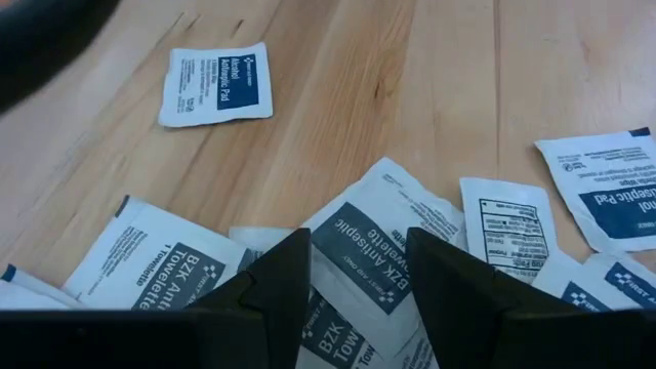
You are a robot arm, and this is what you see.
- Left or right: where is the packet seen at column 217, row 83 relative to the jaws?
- That's left.
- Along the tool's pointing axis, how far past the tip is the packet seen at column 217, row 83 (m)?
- 0.070 m more.
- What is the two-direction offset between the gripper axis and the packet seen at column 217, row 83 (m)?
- You'd move 0.064 m to the left and 0.048 m up.
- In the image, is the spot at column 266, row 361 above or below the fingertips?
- In the image, the spot at column 266, row 361 is below the fingertips.
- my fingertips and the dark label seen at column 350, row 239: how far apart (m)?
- approx 0.006 m
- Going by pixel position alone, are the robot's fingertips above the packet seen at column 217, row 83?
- No.
